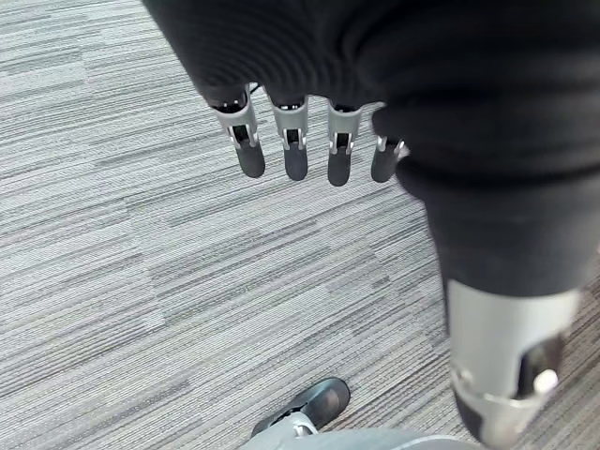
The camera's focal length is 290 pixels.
1. What distance separates point <329, 225> from point <325, 58> (inches)?
about 23.6 inches
2. How far into the scene is point <157, 320>, counting from the camera (inches)?
about 21.8 inches
3. What's the camera depth reading for point <44, 315> (inches)?
about 20.8 inches
4. Give me the depth of point <242, 270>. Answer in inches.
about 23.7 inches
5. Is the separation between point <134, 157> and the camera under 39 inches?
yep
